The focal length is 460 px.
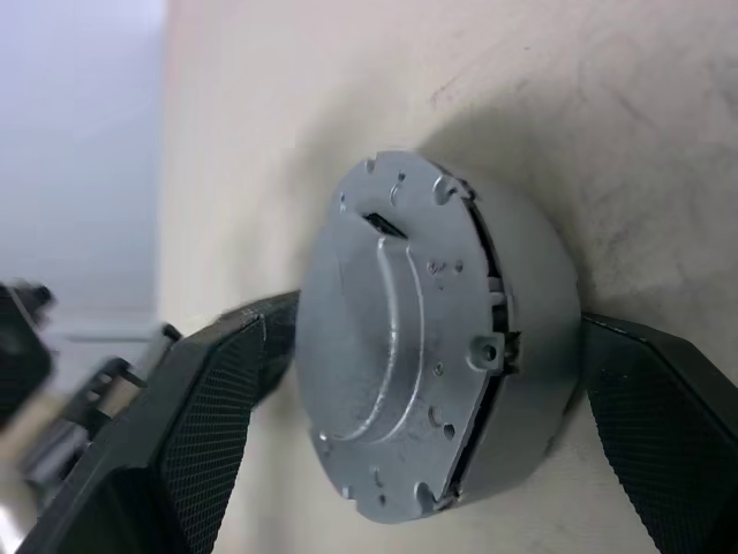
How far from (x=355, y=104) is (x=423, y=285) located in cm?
12.5

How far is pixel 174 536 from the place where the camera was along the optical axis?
2.39 inches

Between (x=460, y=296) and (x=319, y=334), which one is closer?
(x=460, y=296)

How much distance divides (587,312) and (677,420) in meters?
0.037

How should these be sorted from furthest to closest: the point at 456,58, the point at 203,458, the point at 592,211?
the point at 456,58 → the point at 592,211 → the point at 203,458

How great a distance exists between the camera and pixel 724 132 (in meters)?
0.080

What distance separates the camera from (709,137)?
3.20 inches

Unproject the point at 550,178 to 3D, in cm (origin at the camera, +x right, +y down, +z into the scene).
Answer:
(4.5, -2.3, 10.8)

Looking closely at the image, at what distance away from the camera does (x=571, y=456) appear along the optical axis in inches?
3.97

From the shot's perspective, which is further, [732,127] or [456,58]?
[456,58]

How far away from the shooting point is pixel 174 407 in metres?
0.062

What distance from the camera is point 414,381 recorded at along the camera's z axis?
0.295 feet

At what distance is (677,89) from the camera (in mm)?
86

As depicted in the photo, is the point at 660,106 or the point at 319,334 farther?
the point at 319,334

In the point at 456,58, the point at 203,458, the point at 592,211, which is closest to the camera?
the point at 203,458

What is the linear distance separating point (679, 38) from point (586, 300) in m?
0.054

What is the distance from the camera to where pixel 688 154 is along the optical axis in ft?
0.276

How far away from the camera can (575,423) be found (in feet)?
0.332

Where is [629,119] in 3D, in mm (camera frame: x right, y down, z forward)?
(55, -32, 93)

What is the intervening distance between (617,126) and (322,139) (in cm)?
14.5

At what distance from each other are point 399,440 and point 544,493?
0.130ft

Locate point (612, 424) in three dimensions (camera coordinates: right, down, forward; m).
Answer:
(0.044, 0.026, 0.079)
